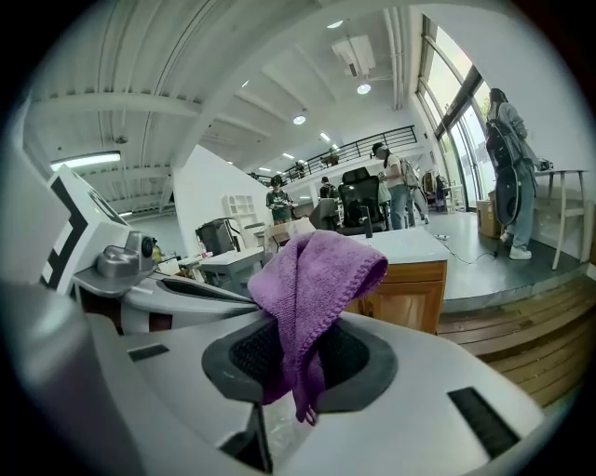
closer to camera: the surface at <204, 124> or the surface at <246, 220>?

Going with the surface at <204, 124>.

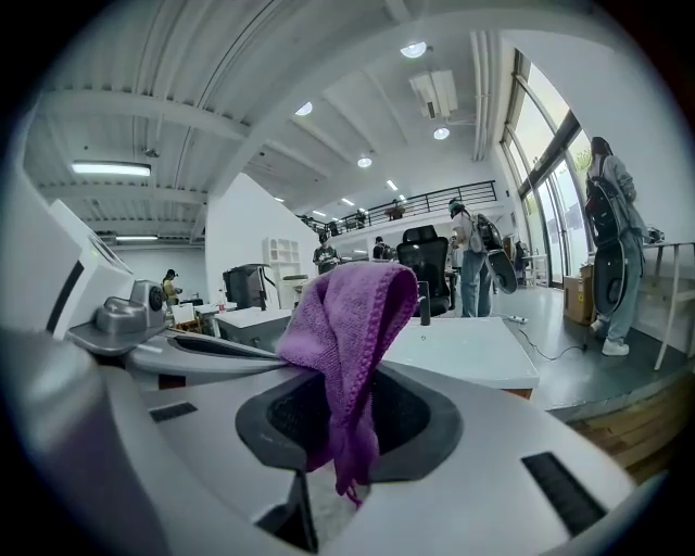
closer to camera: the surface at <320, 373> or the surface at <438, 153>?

Going with the surface at <320, 373>.

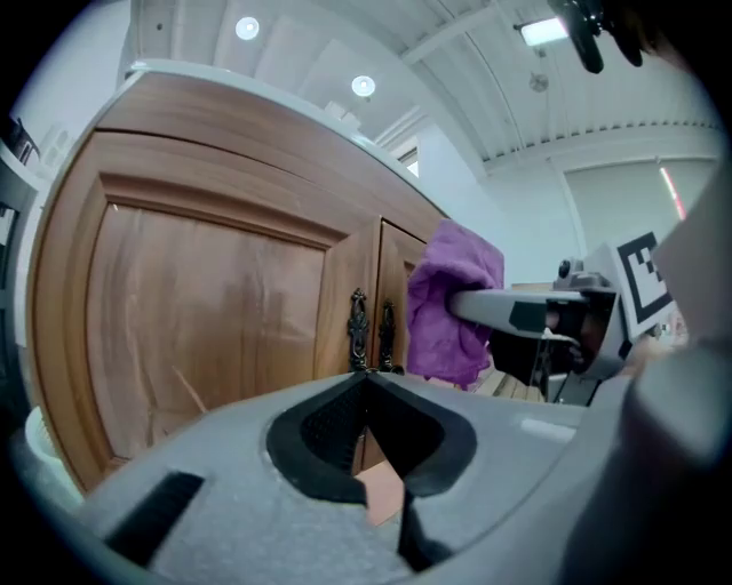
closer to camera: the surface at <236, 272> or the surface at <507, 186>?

Going with the surface at <236, 272>.

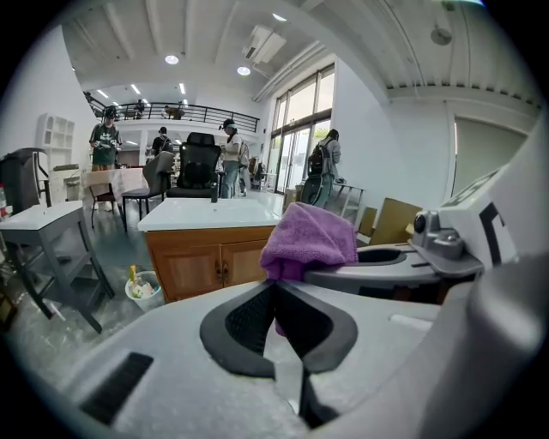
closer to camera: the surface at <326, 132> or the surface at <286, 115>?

Going with the surface at <326, 132>.

